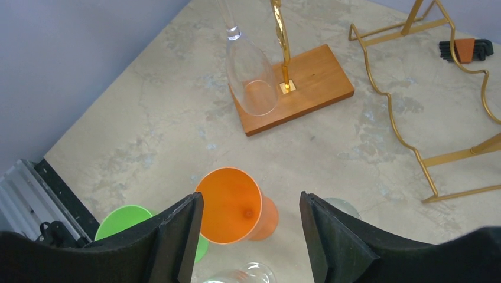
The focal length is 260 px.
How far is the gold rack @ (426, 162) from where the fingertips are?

About 33.1 cm.

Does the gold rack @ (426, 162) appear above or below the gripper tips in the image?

Above.

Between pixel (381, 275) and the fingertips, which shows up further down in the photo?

Pixel (381, 275).

